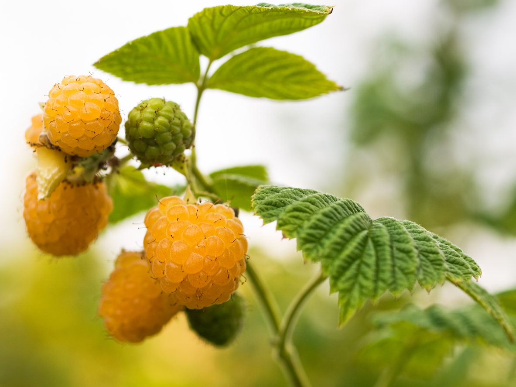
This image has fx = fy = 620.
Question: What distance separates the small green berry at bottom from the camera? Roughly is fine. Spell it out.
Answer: Six inches.

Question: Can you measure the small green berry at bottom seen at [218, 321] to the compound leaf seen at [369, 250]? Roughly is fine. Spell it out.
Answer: Two inches.

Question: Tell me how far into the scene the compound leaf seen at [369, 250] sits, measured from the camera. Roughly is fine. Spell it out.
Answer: Four inches.

